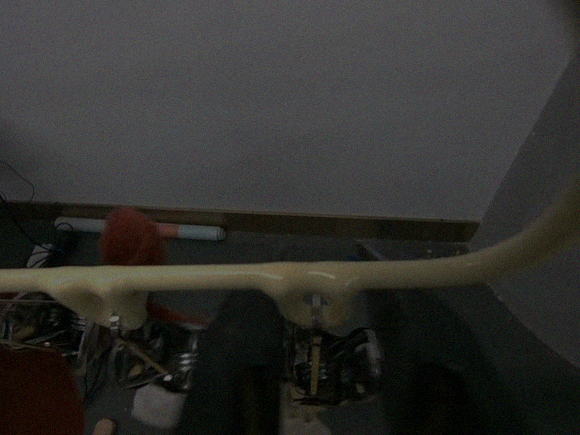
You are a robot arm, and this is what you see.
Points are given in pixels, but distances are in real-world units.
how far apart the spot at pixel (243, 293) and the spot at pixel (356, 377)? 3.7cm.
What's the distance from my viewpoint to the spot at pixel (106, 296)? 8.1cm.
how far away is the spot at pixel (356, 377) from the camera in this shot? 8.7cm.
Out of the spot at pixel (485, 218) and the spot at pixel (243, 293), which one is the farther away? The spot at pixel (485, 218).
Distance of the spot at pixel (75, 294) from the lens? 8.3cm.
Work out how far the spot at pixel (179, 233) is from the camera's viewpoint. 109.9cm.
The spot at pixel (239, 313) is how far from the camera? 7.1cm.
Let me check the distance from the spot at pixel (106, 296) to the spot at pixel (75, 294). 0.8cm.
